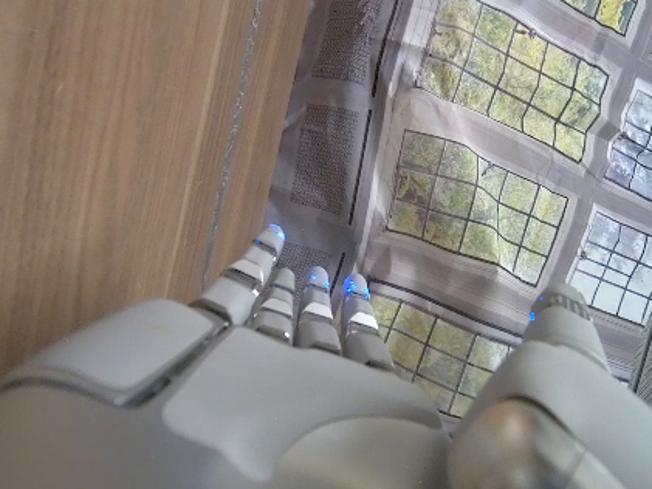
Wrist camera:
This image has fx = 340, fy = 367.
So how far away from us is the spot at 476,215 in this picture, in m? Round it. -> About 0.56 metres from the camera.
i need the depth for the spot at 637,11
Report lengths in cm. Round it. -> About 60 centimetres.
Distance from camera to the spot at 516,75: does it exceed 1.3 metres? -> Nope
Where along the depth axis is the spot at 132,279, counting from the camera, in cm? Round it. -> About 25 centimetres from the camera.
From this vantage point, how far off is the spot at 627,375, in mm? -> Approximately 652 millimetres.
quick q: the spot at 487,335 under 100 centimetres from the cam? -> Yep
